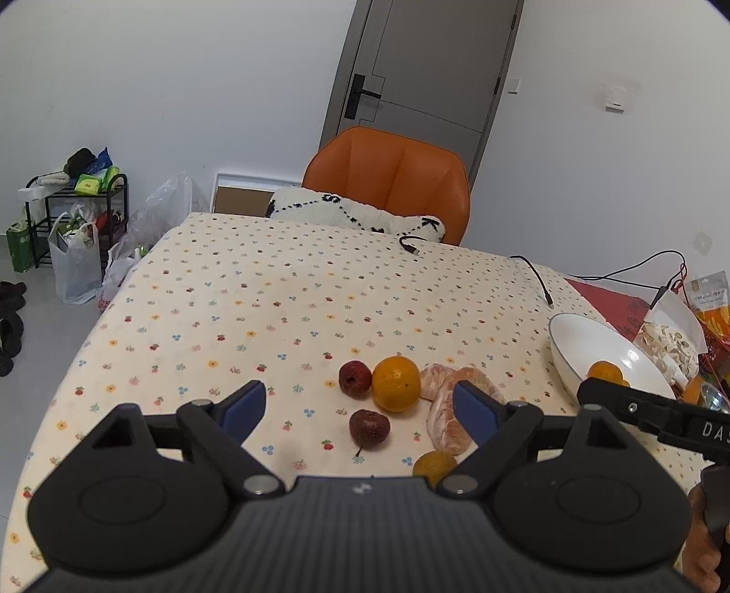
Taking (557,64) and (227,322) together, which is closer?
(227,322)

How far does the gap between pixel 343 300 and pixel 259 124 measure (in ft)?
4.817

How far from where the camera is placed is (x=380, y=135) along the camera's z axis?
37.26 inches

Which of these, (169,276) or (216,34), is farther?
(216,34)

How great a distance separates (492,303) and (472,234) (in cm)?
148.0

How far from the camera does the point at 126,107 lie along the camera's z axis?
46.60 inches

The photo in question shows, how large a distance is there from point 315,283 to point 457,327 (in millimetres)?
165

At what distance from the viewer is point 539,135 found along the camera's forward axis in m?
1.266

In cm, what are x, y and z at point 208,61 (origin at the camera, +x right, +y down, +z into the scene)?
(-73.2, -116.1, 119.0)

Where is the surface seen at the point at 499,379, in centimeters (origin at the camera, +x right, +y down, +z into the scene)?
(13.2, 7.2, 30.1)

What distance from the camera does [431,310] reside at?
0.381m

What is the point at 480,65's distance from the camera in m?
1.418

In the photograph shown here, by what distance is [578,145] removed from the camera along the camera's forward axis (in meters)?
1.051

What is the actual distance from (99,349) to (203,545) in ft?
0.804

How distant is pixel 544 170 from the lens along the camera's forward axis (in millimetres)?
1253

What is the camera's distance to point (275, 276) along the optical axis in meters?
0.363

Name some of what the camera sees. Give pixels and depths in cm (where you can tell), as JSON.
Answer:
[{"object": "small yellow-brown fruit", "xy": [434, 464], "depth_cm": 18.4}, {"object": "red mat", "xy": [611, 301], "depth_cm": 62.6}, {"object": "orange chair", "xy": [388, 182], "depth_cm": 96.2}, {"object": "rack", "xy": [77, 194]}, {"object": "white cushion", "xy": [355, 215], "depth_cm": 87.8}]

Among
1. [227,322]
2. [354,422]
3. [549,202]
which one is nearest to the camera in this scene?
[354,422]
